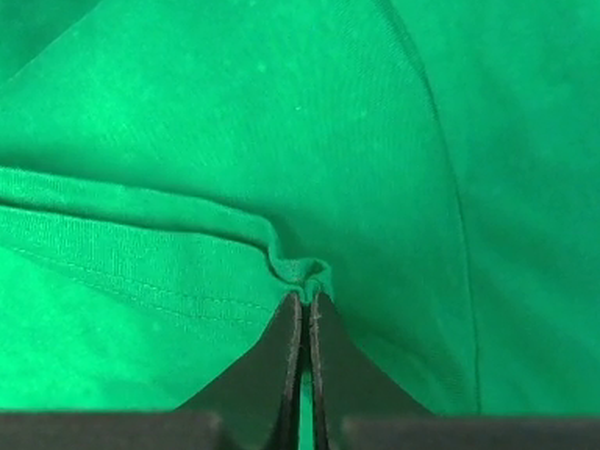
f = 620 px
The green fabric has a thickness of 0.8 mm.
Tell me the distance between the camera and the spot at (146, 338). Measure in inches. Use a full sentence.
From the viewpoint of this photo, the spot at (146, 338) is 8.5 inches away.

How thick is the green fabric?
0.8 mm

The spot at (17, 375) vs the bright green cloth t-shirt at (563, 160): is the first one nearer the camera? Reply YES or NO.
NO

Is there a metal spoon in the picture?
No, there isn't.

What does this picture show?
A dark two-fingered gripper is at a bunched edge of bright green cloth that looks like a T-shirt.

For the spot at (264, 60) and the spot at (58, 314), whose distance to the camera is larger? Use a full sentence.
Comparing how far the spot at (264, 60) and the spot at (58, 314) are from the camera, the farther is the spot at (58, 314).

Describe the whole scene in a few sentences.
Bright green fabric fills almost the entire view, with seams, a line of stitching and a folded edge visible on it. Two dark gripper fingers reach in from the bottom and meet at a bunched-up bit of the cloth.

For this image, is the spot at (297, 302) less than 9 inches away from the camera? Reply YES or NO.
YES

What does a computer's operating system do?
It manages the computer's hardware and lets other programs run on it.

